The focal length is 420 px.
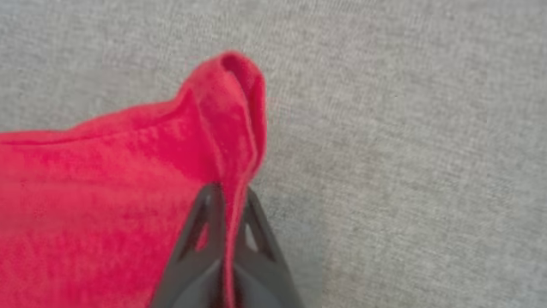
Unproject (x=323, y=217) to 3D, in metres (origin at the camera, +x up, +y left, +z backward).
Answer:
(-0.022, -0.017, -0.150)

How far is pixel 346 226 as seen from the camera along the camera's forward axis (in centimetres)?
15.0

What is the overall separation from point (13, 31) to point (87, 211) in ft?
0.295

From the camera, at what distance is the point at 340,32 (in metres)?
0.162

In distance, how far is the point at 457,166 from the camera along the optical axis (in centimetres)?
15.2

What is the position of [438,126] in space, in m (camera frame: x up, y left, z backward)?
(0.009, -0.056, -0.155)

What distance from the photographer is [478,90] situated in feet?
0.515

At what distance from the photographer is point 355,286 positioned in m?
0.147

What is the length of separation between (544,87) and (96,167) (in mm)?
158

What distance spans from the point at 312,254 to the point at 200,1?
0.106 meters

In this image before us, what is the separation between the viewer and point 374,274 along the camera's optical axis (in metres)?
0.147

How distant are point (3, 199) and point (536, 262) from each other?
18.6 centimetres

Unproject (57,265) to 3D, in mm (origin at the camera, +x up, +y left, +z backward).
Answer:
(-40, 76, -141)

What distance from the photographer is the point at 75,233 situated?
14.1 cm

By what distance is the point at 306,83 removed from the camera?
15.9 centimetres

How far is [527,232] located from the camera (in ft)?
0.487

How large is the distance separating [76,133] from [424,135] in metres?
0.125

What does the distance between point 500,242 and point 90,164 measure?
0.141 m
